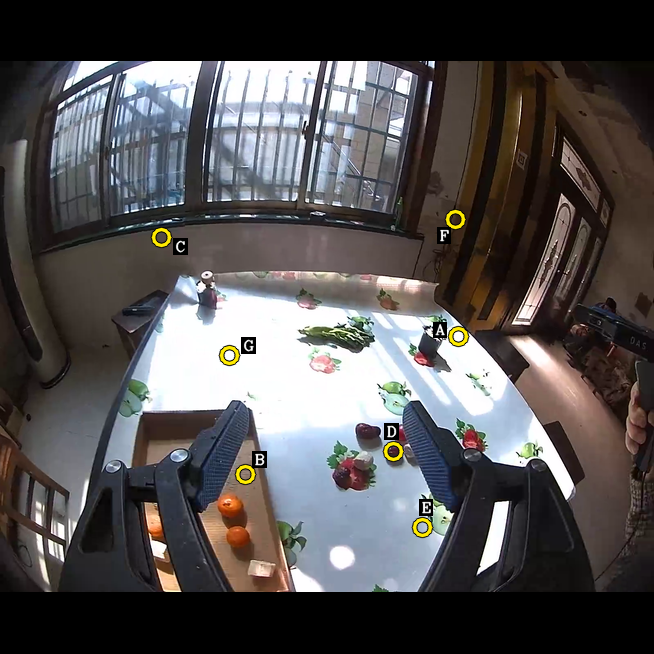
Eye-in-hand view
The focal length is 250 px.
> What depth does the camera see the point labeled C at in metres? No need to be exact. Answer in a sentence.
Looking through the camera, the point labeled C is about 1.07 m away.
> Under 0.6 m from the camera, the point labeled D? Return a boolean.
True
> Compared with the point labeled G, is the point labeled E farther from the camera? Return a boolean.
False
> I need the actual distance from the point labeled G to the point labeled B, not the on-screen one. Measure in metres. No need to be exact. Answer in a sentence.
A straight line from the point labeled G to the point labeled B would be 0.27 m long.
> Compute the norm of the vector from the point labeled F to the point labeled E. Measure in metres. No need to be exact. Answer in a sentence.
The direct distance between the point labeled F and the point labeled E works out to 1.65 m.
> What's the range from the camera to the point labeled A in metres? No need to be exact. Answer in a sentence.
The camera sees the point labeled A at a depth of 0.69 m.
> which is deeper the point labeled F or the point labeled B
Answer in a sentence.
Of the point labeled F and the point labeled B, the one sitting further away is the point labeled F.
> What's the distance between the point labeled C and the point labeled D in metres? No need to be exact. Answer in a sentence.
The estimated distance from the point labeled D to the point labeled C is 1.42 m.
